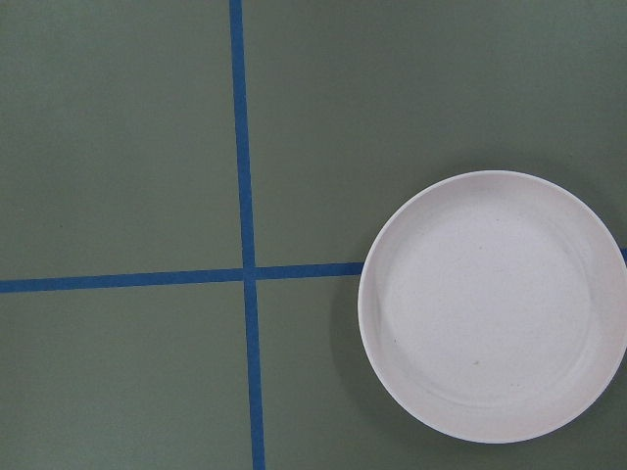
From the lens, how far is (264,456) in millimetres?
362

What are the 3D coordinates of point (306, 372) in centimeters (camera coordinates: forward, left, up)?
(36.2, 0.6, -10.8)

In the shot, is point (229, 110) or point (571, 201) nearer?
point (571, 201)

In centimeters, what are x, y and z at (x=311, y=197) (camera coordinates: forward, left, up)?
(36.4, 0.2, 3.2)

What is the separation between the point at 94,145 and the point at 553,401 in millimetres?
410

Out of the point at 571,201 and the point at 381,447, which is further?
the point at 381,447

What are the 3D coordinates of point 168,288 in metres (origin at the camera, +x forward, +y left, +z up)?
(0.365, 0.117, -0.041)

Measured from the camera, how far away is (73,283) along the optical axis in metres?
0.367

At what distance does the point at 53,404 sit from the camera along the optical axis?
1.209 ft

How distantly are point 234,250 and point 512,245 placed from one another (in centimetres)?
21.8

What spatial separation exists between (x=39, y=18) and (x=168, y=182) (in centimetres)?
17.4

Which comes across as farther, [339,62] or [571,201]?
[339,62]

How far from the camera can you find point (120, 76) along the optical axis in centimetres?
36.9

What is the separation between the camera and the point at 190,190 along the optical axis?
0.367m

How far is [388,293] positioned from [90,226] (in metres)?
0.245

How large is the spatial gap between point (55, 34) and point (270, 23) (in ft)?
0.583

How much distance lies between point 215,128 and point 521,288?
27.3cm

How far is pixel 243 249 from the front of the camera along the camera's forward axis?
14.37 inches

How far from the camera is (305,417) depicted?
0.362 m

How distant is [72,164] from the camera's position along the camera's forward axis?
14.56 inches

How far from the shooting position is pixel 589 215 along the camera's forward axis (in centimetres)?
33.2
